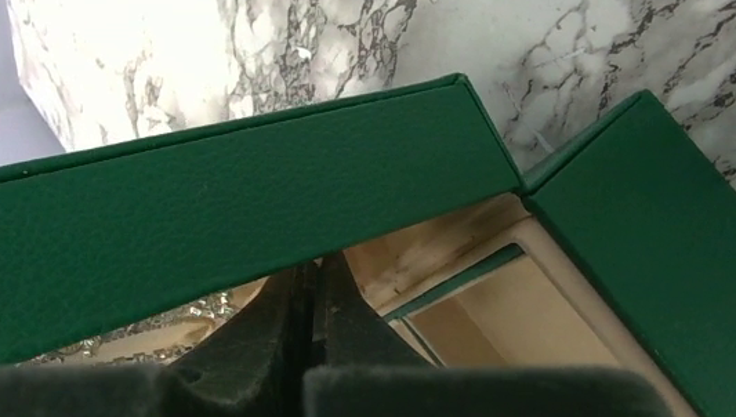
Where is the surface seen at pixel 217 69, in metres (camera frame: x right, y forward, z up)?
(-0.081, 0.314, 0.074)

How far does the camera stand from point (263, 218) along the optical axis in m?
0.104

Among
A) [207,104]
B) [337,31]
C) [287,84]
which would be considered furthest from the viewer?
[207,104]

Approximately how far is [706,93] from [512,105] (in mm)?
57

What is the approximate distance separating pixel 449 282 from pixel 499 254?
19 mm

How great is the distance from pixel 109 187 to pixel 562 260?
0.089 meters

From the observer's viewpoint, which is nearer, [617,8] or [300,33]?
[617,8]

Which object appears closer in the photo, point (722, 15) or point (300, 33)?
point (722, 15)

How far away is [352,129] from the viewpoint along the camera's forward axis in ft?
0.391

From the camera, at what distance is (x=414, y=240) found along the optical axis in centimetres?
15.0

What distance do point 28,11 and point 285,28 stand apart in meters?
0.375

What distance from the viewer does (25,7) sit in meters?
0.502

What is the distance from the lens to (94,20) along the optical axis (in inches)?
15.83

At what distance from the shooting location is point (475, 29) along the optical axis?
0.612 ft

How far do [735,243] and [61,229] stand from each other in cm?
14.5

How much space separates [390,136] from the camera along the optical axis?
0.122m

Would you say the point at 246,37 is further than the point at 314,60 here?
Yes

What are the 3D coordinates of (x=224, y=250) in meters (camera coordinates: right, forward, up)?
(-0.024, 0.099, -0.007)

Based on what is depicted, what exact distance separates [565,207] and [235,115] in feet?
0.762

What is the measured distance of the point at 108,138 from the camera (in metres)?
0.510

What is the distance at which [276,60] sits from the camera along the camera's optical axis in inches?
10.64

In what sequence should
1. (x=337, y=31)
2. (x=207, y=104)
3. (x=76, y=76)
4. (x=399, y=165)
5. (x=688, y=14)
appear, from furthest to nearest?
(x=76, y=76) > (x=207, y=104) > (x=337, y=31) > (x=688, y=14) > (x=399, y=165)

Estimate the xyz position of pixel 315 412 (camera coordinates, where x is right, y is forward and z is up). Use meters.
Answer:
(-0.003, 0.032, -0.011)
